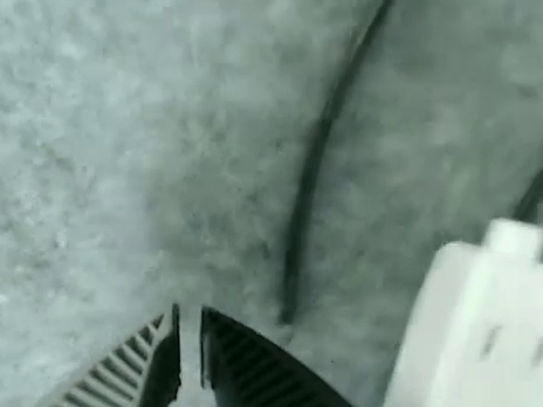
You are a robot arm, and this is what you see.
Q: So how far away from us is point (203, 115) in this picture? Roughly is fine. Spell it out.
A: Twelve centimetres
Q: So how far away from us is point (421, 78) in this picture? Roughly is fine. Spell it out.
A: Twelve centimetres
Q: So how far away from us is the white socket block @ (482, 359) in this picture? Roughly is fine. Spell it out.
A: Eleven centimetres
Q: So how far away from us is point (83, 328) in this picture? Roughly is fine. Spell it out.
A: Twelve centimetres
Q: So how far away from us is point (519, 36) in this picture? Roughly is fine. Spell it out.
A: Twelve centimetres
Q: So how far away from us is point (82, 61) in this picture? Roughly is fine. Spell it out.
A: Eleven centimetres
